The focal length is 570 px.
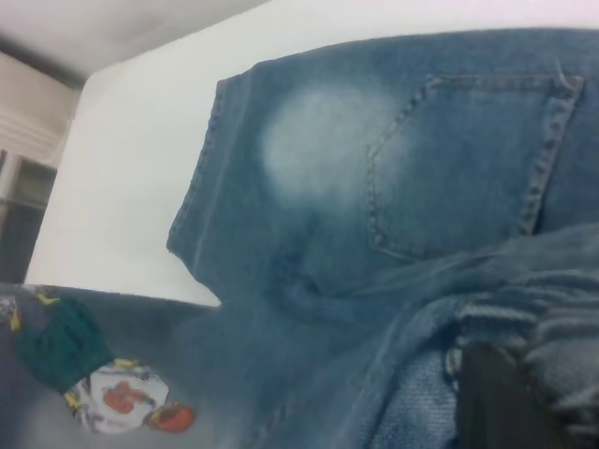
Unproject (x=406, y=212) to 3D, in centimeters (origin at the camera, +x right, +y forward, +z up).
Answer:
(7.3, 36.8, 1.1)

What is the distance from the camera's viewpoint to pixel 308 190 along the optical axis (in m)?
0.439

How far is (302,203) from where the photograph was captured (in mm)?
439

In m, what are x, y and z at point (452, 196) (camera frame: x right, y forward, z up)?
(0.096, 0.348, 0.020)

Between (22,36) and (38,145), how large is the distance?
184mm

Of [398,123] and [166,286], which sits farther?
[166,286]

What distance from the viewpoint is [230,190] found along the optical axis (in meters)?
0.502

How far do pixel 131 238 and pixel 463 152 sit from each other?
431 millimetres

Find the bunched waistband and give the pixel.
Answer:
(543, 299)

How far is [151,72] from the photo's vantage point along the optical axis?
2.457 feet

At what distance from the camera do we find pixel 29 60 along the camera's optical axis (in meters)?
1.027

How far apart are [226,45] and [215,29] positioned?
0.039 meters

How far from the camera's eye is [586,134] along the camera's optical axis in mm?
302

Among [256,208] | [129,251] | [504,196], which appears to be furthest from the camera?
[129,251]

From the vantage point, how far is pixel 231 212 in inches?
19.30

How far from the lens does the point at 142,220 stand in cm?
65.7

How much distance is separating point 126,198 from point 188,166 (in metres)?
0.130

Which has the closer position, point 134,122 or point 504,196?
point 504,196
